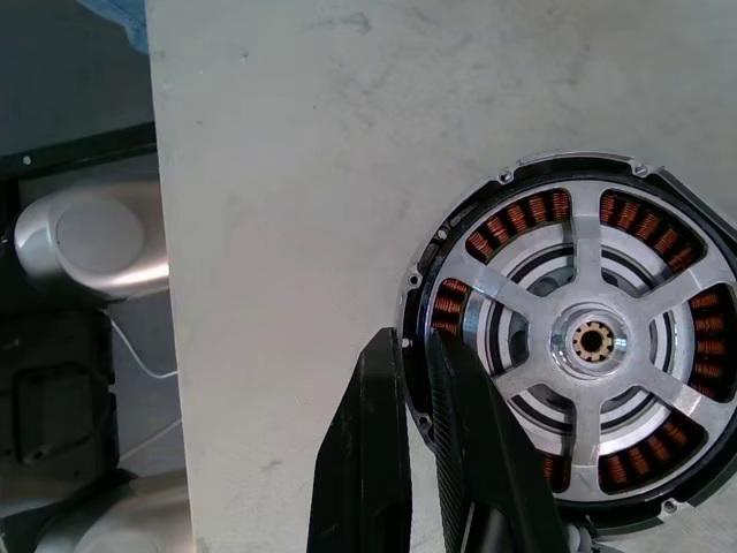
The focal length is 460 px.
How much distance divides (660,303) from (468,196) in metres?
0.05

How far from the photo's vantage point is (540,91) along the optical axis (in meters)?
0.15

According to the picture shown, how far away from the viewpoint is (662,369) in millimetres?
99

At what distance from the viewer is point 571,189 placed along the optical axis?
98 mm

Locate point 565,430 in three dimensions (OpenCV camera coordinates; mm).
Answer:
(46, 35, 100)

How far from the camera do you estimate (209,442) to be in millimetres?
172

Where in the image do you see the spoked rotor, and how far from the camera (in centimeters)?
(586, 340), 9.7 centimeters

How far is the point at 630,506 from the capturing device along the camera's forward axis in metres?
0.09

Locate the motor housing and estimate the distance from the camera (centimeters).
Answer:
(451, 235), 10.2 centimeters

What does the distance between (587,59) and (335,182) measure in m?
0.10

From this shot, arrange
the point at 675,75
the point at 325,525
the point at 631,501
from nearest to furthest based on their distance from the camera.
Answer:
the point at 325,525 < the point at 631,501 < the point at 675,75

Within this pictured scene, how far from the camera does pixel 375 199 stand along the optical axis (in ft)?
0.54

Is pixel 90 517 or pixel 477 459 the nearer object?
pixel 477 459

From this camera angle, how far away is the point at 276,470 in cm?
16.5

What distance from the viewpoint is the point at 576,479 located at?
0.10 m

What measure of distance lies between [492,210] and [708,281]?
4.7 centimetres

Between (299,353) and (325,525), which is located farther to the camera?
(299,353)

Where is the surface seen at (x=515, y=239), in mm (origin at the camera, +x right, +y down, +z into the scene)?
(35, -8, 103)

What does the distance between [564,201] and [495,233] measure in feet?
0.06
